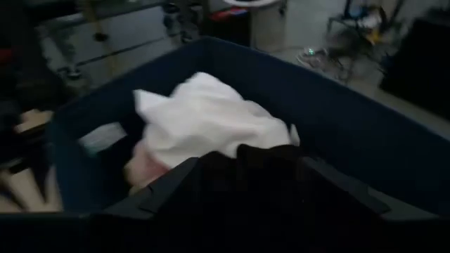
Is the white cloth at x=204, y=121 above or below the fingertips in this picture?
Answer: In the picture, the white cloth at x=204, y=121 is above the fingertips.
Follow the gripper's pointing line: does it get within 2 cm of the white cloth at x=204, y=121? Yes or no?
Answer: No.
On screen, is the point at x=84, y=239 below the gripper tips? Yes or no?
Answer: Yes.
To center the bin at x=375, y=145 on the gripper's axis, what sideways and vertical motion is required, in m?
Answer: It's 0.167 m right and 0.058 m down.
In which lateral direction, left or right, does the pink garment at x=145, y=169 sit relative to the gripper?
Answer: I'm going with left.
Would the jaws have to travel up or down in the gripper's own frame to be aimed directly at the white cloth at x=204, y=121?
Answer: It's down.
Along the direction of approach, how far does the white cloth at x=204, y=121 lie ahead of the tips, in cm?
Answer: About 14.5 cm, forward only.
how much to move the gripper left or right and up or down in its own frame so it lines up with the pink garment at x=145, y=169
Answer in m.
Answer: You'd move 0.110 m left and 0.091 m down.
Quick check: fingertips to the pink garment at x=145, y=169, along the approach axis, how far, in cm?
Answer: 15.0 cm along the approach axis.
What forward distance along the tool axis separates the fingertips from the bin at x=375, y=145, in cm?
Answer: Roughly 15.0 cm.
